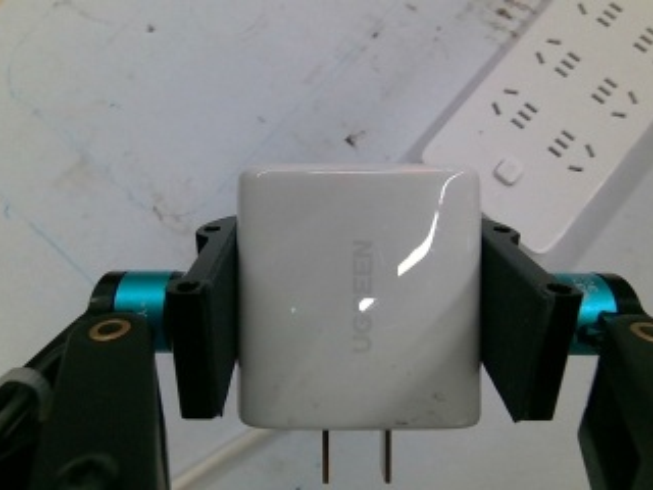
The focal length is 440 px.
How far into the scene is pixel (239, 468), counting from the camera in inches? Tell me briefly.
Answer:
About 9.4 inches.
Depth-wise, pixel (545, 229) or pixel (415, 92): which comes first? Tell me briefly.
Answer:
Looks like pixel (545, 229).
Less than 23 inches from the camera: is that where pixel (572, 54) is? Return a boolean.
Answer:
True
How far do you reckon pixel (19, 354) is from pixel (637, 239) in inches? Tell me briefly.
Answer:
Roughly 14.5 inches in a straight line.
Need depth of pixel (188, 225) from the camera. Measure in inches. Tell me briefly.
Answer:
Roughly 10.5 inches from the viewpoint.
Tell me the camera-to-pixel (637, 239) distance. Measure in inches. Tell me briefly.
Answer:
Estimated at 10.5 inches.
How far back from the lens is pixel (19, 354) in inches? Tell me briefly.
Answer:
The camera is 9.9 inches from pixel (19, 354).
